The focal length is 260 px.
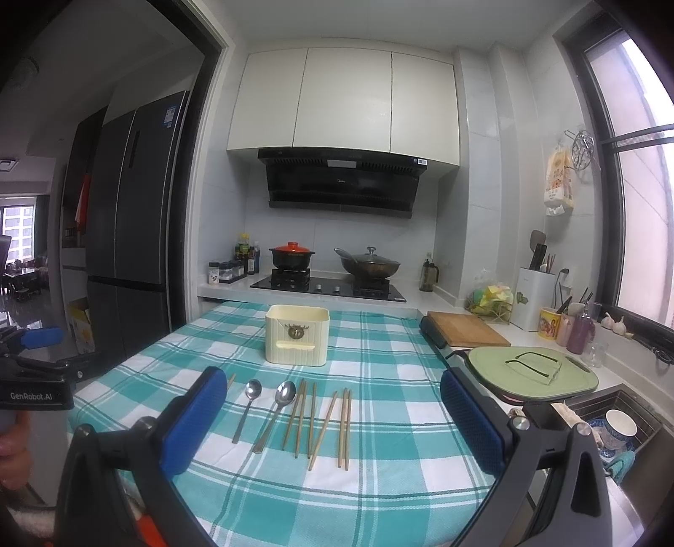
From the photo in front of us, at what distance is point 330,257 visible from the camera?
163.0cm

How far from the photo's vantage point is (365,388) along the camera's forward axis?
55.7 centimetres

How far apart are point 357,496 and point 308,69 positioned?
1.716m

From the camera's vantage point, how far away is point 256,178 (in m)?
1.553

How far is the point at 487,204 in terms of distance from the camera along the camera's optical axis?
102.6cm

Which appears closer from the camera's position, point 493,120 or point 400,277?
point 493,120

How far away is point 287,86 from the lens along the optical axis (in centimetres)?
107.7

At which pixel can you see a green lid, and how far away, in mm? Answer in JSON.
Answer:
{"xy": [533, 373], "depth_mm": 456}

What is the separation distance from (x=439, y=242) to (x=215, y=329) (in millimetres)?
1300

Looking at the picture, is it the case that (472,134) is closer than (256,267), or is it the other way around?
(472,134)

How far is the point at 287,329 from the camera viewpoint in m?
0.614

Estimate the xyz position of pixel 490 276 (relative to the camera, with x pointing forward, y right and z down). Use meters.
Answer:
(1.022, 0.718, -0.066)

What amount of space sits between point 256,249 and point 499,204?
141.3cm

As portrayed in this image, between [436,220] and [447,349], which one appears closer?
[447,349]

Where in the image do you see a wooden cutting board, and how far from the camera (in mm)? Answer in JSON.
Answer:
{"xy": [466, 328], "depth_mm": 755}

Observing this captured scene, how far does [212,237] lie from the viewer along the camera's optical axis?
1.210 meters

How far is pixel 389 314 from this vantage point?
1083 millimetres

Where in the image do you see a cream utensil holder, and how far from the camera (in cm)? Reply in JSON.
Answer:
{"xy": [297, 335], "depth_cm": 61.5}

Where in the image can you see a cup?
(620, 425)

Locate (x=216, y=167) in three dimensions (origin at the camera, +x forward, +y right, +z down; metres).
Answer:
(1.121, -0.590, -0.632)

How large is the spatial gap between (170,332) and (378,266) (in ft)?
3.606
